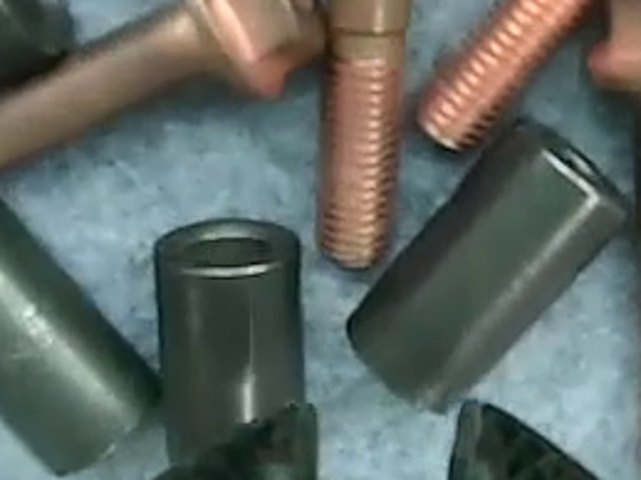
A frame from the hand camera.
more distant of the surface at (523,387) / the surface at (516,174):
the surface at (523,387)
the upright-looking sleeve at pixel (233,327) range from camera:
0.132 m
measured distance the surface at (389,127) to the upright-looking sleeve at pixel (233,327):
0.030 m
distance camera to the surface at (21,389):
0.138 m
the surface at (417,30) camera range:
0.132 m
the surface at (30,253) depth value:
0.137 m
